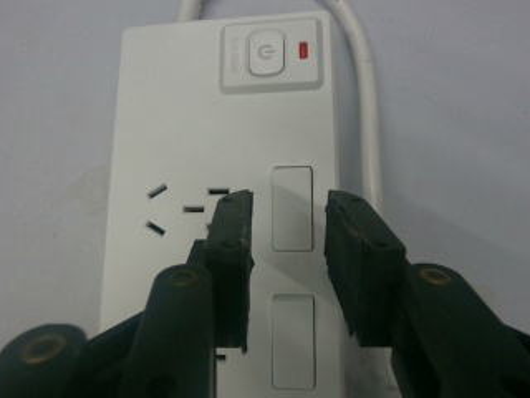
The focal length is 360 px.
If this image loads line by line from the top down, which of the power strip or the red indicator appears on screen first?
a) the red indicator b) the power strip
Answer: a
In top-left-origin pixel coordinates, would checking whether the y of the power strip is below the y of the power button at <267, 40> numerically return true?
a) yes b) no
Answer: b
